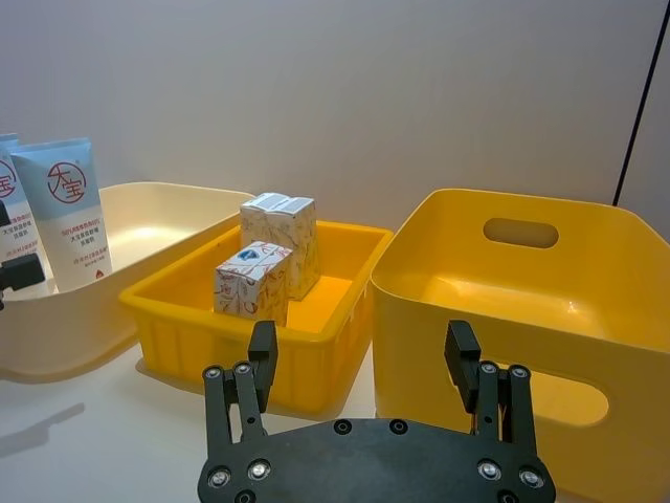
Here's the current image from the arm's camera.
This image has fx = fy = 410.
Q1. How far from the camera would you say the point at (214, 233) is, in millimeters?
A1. 459 millimeters

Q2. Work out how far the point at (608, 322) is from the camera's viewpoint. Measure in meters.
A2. 0.404 meters

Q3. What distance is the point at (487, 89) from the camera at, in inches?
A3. 17.3 inches

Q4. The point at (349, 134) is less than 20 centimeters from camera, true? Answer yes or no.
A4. no

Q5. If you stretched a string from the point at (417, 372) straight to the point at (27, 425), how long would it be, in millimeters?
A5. 278 millimeters

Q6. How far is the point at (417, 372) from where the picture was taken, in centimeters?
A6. 24.8 centimeters

